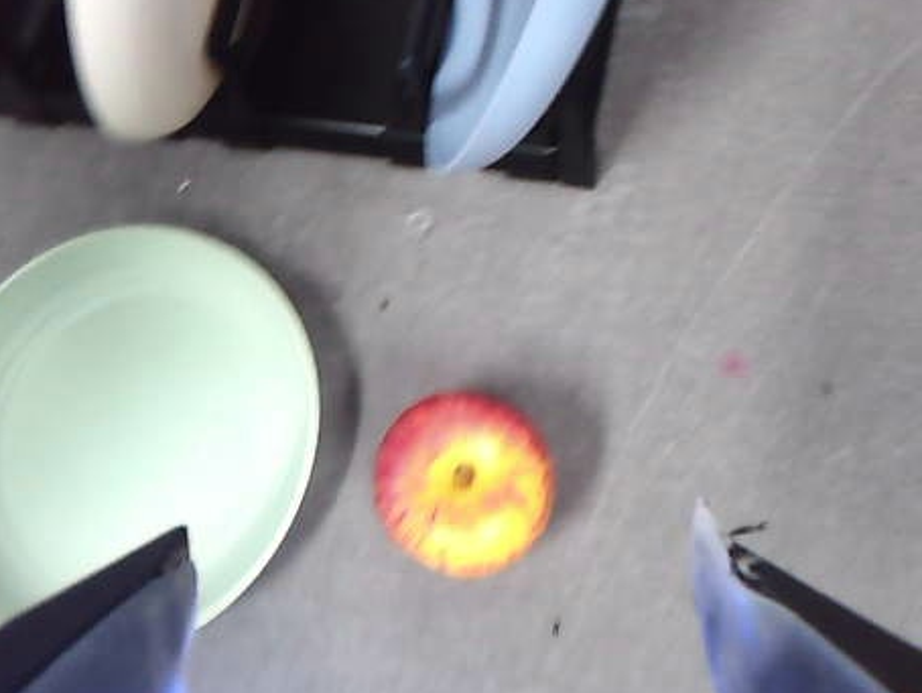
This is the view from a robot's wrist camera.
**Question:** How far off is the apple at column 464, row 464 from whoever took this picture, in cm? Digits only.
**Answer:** 34.0

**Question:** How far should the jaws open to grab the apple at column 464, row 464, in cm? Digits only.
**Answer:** 6.6

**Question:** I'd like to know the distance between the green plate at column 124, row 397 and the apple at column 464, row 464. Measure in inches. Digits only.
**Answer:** 7.7

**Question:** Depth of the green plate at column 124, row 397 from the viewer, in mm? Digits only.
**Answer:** 447

